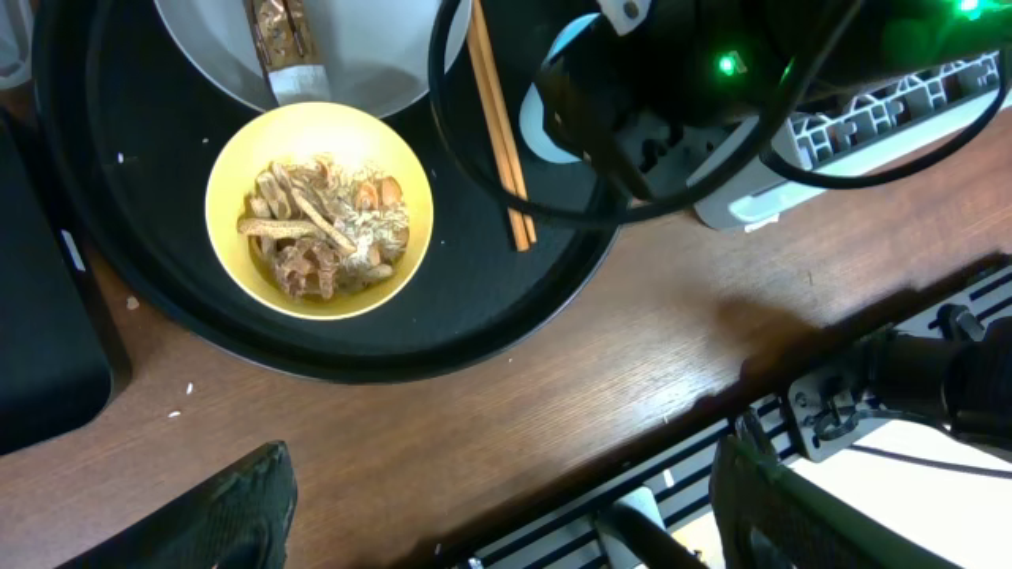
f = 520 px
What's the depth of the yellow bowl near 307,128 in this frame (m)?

That's 0.298 m.

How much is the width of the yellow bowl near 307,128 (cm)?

roughly 12.1 cm

